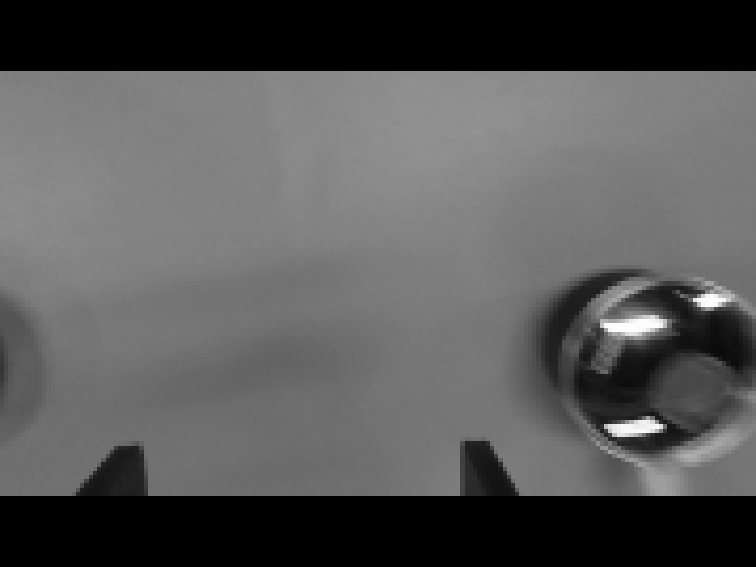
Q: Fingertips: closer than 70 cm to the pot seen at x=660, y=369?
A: Yep.
